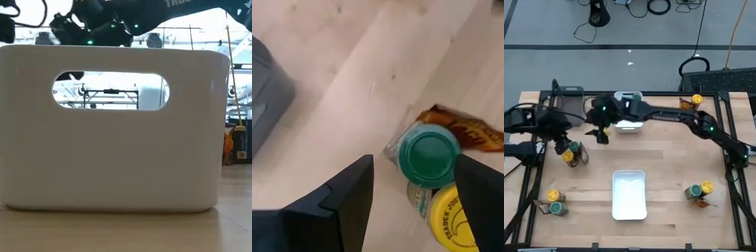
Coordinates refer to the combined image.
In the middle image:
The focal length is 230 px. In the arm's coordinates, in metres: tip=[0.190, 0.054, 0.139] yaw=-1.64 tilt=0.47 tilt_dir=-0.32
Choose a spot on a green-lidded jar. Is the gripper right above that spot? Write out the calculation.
Green-lidded jar: pixel (426, 157)
Spot straight below the gripper: (398, 163)
Gap right in the image ~ 0.019 m
Gap up in the image ~ 0.004 m
Image right, in the arm's axes = (cos(yaw), sin(yaw)) = (cos(-1.64), sin(-1.64)) = (-0.069, -0.998)
Image up, in the arm's axes = (-sin(yaw), cos(yaw)) = (0.998, -0.069)
Move = gap right * image right + gap up * image up = 0.019 * (-0.069, -0.998) + 0.004 * (0.998, -0.069) = (0.003, -0.019) m
New position = tip + move = (0.190, 0.054) + (0.003, -0.019) = (0.193, 0.035) m
Distance to move = sqrt(0.003**2 + (-0.019)**2) = 0.019 m
Lined up (within 0.02 m)? 0.019 < 0.02, so yes
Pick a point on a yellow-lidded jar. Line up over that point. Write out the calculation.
Yellow-lidded jar: pixel (453, 218)
Spot straight below the gripper: (398, 163)
Gap right in the image ~ 0.037 m
Gap up in the image ~ -0.037 m
Image right, in the arm's axes = (cos(yaw), sin(yaw)) = (cos(-1.64), sin(-1.64)) = (-0.069, -0.998)
Image up, in the arm's axes = (-sin(yaw), cos(yaw)) = (0.998, -0.069)
Move = gap right * image right + gap up * image up = 0.037 * (-0.069, -0.998) + (-0.037) * (0.998, -0.069) = (-0.039, -0.034) m
New position = tip + move = (0.190, 0.054) + (-0.039, -0.034) = (0.151, 0.020) m
Distance to move = sqrt((-0.039)**2 + (-0.034)**2) = 0.052 m
Lined up already (within 0.02 m)? 0.052 >= 0.02, so no
